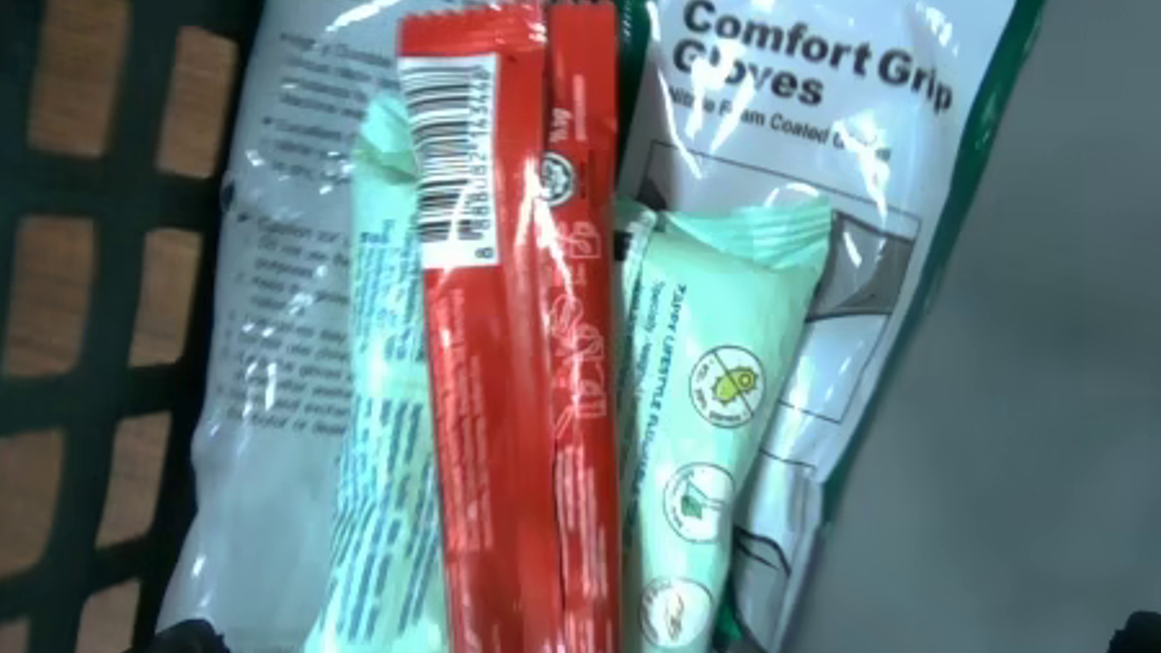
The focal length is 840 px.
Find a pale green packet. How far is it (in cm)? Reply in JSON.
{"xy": [718, 274], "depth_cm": 13.2}
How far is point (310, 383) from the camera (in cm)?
15.7
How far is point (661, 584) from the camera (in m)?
0.13
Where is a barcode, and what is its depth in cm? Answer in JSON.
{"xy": [450, 83], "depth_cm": 12.4}
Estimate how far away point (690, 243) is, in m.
0.13
